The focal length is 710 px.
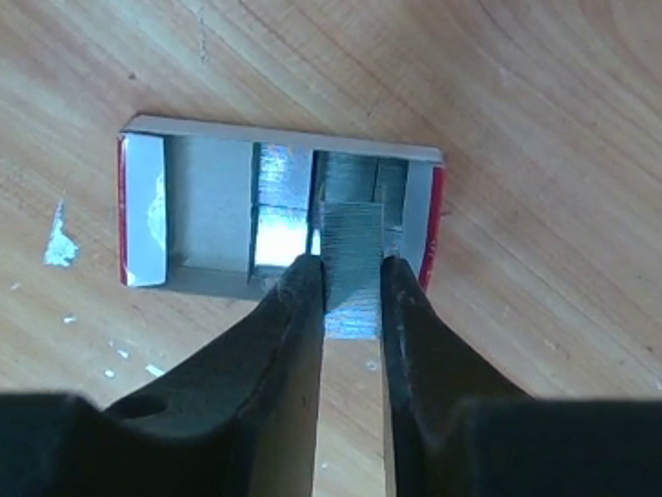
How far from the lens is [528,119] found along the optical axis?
0.148 meters

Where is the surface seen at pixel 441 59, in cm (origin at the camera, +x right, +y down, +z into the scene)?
(2.3, -3.9, 14.3)

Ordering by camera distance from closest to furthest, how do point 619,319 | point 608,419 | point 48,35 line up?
point 608,419, point 48,35, point 619,319

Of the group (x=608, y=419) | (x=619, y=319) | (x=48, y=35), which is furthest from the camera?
(x=619, y=319)

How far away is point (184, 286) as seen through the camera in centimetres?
16.5

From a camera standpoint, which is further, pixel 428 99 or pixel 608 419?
pixel 428 99

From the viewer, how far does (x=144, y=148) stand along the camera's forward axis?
0.483 feet

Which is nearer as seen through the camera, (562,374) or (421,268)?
(421,268)

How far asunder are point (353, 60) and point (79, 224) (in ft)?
0.245

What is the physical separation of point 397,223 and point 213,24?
57 millimetres

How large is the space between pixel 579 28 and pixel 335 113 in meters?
0.054

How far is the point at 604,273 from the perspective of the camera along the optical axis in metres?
0.166

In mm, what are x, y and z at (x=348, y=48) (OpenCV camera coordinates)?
(4, -41, 143)

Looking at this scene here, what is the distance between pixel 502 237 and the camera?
163 mm

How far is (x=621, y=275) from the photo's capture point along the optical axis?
0.166m

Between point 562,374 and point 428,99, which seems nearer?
point 428,99

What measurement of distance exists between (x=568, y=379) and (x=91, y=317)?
0.121 meters

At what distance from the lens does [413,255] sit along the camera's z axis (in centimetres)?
15.7

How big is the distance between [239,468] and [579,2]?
0.116 metres

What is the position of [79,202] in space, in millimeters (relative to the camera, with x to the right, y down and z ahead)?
(-57, -11, 165)

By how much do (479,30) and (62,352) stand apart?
0.130m

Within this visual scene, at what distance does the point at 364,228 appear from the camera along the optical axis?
14.4 centimetres

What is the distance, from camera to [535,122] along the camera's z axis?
14.8 centimetres
